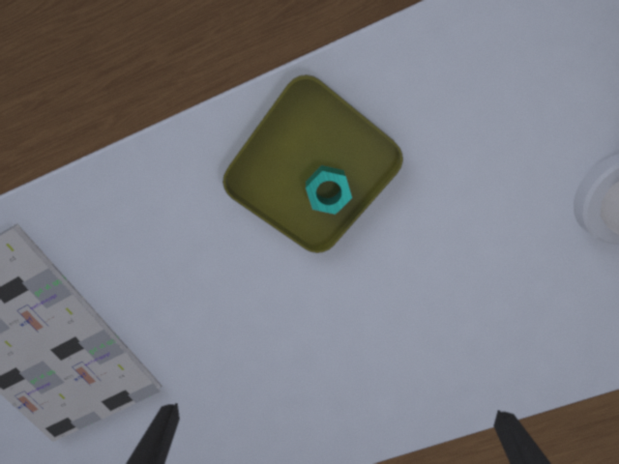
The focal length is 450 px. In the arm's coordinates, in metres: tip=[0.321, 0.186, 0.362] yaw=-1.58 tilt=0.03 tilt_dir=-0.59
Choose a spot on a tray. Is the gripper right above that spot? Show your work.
Tray: pixel (298, 151)
Going straight down, the gripper lands at: (314, 153)
Error right in the picture ≈ -0.016 m
Error up in the picture ≈ 0.002 m
Picture right, in the arm's axes = (cos(yaw), sin(yaw)) = (cos(-1.58), sin(-1.58)) = (-0.009, -1.000)
Picture up, in the arm's axes = (-sin(yaw), cos(yaw)) = (1.000, -0.009)
Move = error right · picture right + error up · picture up = -0.016 · (-0.009, -1.000) + 0.002 · (1.000, -0.009) = (0.002, 0.016) m
Target = tip + move = (0.321, 0.186) + (0.002, 0.016) = (0.323, 0.202) m
Length of the move = √(0.002² + 0.016²) = 0.016 m
Lined up (within 0.02 m)? 0.016 < 0.02, so yes
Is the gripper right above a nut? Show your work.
Nut: pixel (332, 201)
Going straight down, the gripper lands at: (314, 153)
Error right in the picture ≈ 0.017 m
Error up in the picture ≈ -0.044 m
Picture right, in the arm's axes = (cos(yaw), sin(yaw)) = (cos(-1.58), sin(-1.58)) = (-0.009, -1.000)
Picture up, in the arm's axes = (-sin(yaw), cos(yaw)) = (1.000, -0.009)
Move = error right · picture right + error up · picture up = 0.017 · (-0.009, -1.000) + (-0.044) · (1.000, -0.009) = (-0.044, -0.017) m
Target = tip + move = (0.321, 0.186) + (-0.044, -0.017) = (0.277, 0.169) m
Length of the move = √((-0.044)² + (-0.017)²) = 0.047 m
Lined up (within 0.02 m)? 0.047 ≥ 0.02, so no
